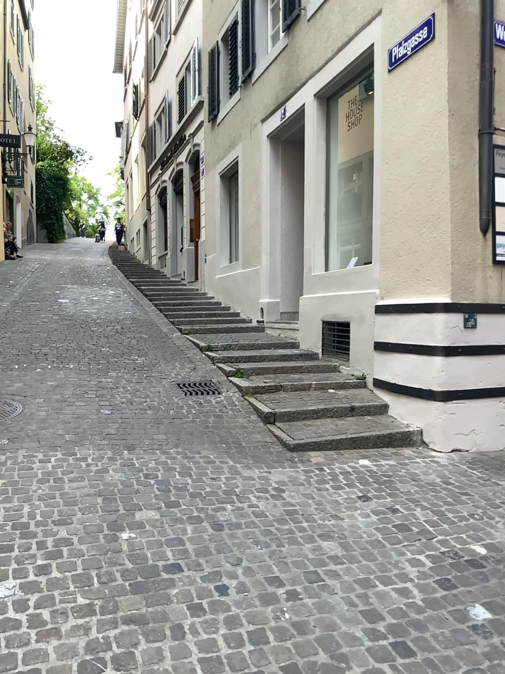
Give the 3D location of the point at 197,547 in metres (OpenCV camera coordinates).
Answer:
(-0.26, 1.04, 2.67)

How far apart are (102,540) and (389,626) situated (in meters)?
1.34

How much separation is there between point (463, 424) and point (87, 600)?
332 centimetres

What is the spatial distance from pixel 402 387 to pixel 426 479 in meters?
1.07

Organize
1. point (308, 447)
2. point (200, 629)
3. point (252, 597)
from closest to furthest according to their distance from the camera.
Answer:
point (200, 629) → point (252, 597) → point (308, 447)

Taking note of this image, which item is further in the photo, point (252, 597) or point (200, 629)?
point (252, 597)

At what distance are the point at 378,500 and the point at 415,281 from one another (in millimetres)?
2143

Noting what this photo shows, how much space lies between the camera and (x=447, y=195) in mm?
4625

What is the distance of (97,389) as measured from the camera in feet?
16.4

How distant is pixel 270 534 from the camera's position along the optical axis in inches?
114

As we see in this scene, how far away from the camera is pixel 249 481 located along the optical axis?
3.54 m

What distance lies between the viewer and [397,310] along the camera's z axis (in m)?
4.80

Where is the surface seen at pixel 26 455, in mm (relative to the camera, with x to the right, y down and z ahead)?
(-1412, 789, 3504)

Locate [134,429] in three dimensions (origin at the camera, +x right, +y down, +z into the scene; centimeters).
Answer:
(-88, 75, 420)

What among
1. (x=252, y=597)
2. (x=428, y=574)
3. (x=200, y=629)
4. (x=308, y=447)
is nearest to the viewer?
(x=200, y=629)

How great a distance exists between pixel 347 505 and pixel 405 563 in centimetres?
65

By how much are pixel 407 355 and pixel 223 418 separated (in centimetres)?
165

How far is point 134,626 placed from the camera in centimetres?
210

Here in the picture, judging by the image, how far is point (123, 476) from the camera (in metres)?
3.36

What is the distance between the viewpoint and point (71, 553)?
99.1 inches

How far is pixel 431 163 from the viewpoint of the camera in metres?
4.77
